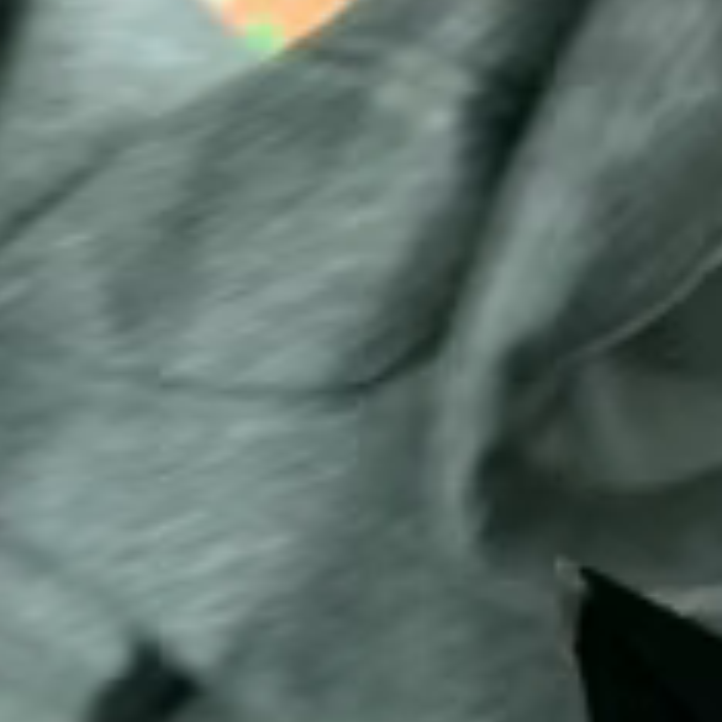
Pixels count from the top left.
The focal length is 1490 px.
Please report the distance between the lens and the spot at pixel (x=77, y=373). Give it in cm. 32.7cm
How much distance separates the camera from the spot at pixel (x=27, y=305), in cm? 32.3cm
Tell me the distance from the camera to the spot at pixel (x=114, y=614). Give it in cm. 32.7cm
